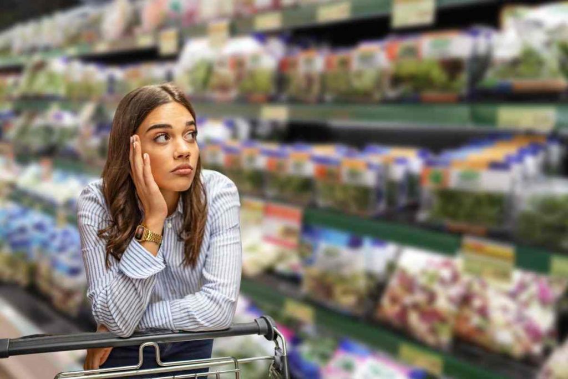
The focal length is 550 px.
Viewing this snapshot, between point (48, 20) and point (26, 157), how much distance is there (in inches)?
35.7

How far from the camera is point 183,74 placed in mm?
2447

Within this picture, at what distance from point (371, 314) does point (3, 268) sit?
7.44 ft

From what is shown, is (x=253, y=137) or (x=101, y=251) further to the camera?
(x=253, y=137)

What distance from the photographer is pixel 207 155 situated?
232 centimetres

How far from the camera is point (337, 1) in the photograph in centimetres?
173

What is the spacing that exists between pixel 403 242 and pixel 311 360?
28.7 inches

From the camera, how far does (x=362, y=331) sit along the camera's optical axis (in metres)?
1.75

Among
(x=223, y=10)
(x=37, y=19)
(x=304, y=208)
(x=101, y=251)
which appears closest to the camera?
(x=101, y=251)

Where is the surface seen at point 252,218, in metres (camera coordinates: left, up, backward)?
(0.12, -0.11, -2.12)

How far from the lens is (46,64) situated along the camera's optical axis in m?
3.43

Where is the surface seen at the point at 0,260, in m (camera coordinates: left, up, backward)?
(1.59, -0.40, -3.12)

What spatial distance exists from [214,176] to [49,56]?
11.2ft

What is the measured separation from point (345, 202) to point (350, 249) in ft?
0.67

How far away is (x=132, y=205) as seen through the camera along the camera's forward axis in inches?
19.1

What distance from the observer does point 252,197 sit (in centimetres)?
214

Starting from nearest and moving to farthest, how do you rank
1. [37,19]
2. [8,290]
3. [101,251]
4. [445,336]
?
[101,251] < [445,336] < [8,290] < [37,19]

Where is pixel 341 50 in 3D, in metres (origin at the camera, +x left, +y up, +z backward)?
(-0.21, 0.52, -2.07)

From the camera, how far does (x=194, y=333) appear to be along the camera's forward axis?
51 cm

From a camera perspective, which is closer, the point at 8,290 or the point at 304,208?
the point at 304,208

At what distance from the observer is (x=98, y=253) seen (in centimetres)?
48

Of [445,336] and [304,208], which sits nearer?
[445,336]

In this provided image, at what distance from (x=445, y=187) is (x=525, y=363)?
515 millimetres
